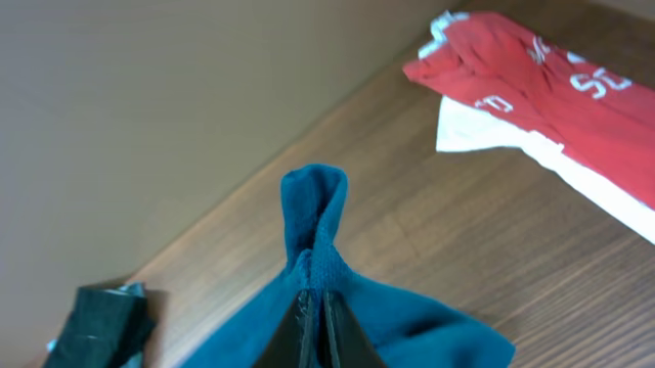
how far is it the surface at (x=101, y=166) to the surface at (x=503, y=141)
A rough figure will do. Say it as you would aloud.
Sixty-eight centimetres
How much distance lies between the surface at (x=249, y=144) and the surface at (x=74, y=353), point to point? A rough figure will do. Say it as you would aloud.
Fifty-eight centimetres
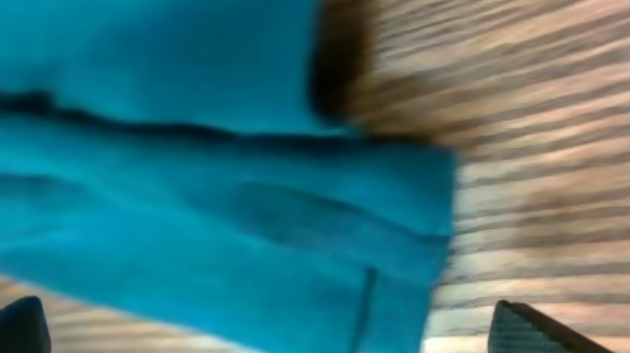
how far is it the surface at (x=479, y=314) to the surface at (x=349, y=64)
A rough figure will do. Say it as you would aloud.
Seven centimetres
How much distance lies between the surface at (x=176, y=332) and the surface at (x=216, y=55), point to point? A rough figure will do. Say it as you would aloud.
Twelve centimetres
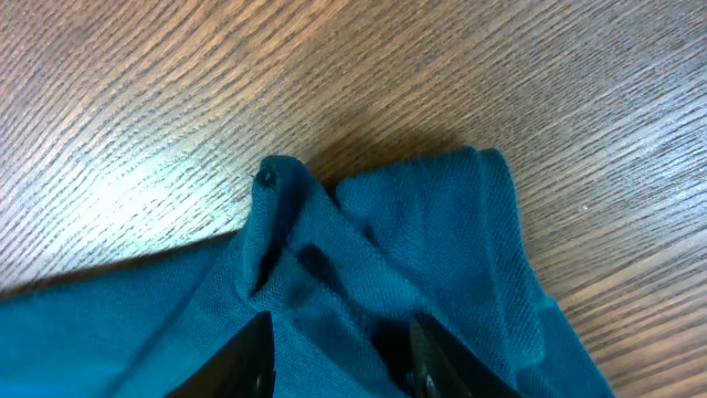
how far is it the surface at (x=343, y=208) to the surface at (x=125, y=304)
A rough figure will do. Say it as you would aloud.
Ten centimetres
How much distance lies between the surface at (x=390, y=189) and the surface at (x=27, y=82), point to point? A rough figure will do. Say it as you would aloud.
Thirteen centimetres
